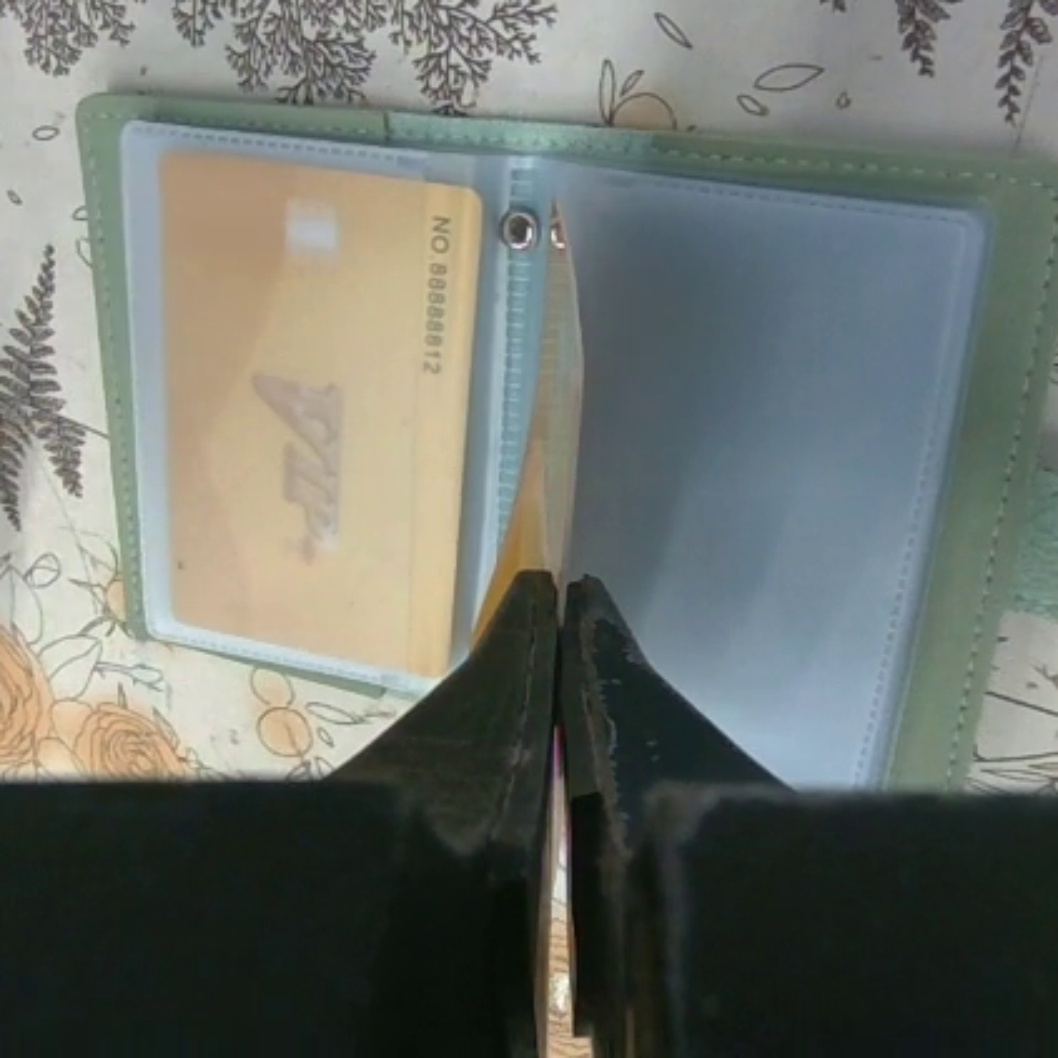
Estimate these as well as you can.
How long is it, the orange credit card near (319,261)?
around 89 mm
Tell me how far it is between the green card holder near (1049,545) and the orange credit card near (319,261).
around 123 mm
